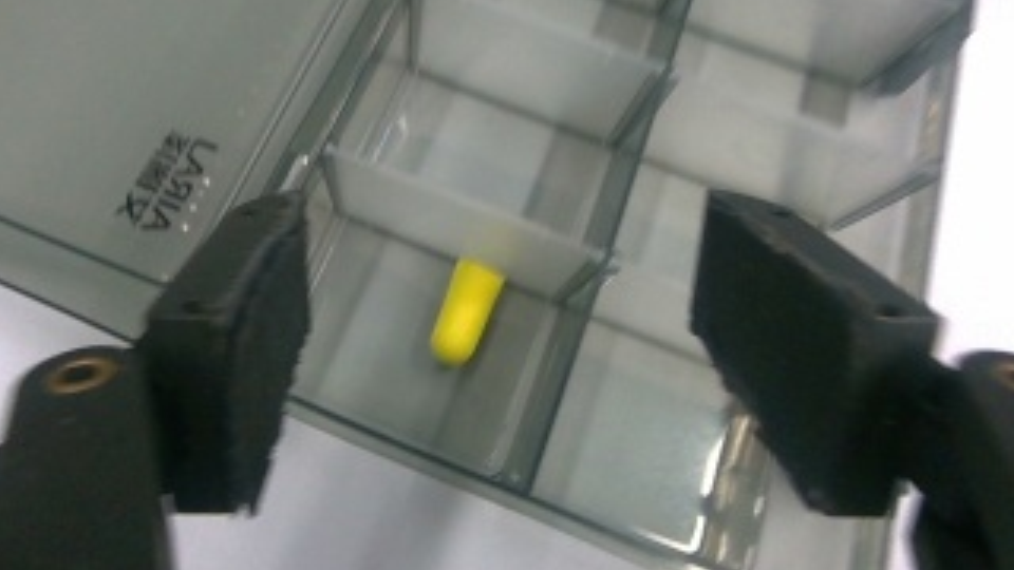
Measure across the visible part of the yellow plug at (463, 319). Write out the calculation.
True size ~ 2.5 cm
Edge pixels: (449, 361), (483, 263)
Apparent size = sqrt((483 - 449)**2 + (361 - 263)**2) = 104 px
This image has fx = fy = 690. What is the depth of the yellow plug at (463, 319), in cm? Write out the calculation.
Distance from the camera = focal length * true size / apparent size = 690 * 2.5 / 104 = 16.6 cm
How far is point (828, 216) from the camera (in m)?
0.184
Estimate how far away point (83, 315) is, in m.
0.169
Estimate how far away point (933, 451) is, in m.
0.066
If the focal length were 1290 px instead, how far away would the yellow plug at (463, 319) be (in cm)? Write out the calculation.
Distance from the camera = focal length * true size / apparent size = 1290 * 2.5 / 104 = 31.0 cm
